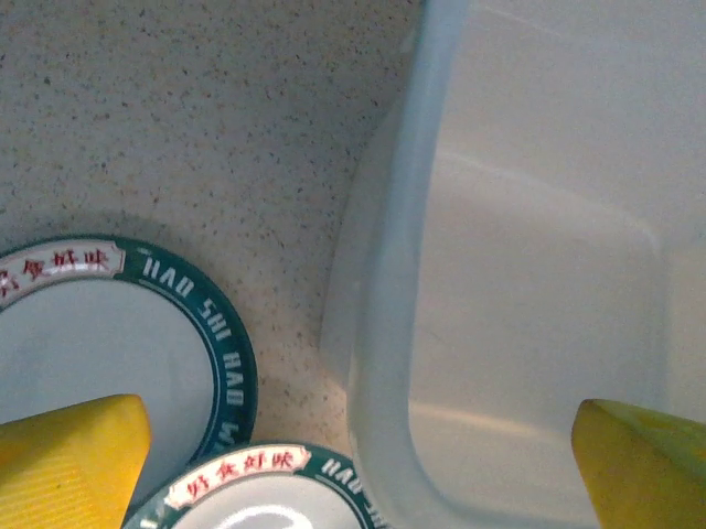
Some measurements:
Input: Point (x=671, y=455) or point (x=538, y=483), which one's closer?
A: point (x=538, y=483) B: point (x=671, y=455)
Output: B: point (x=671, y=455)
Input: I want to know how far point (x=321, y=246) is from point (x=464, y=357).
A: 24.3 cm B: 12.6 cm C: 6.5 cm D: 3.4 cm
Output: B: 12.6 cm
Input: I'd like the distance from the camera to point (x=321, y=246).
A: 29.3 cm B: 56.7 cm
Output: A: 29.3 cm
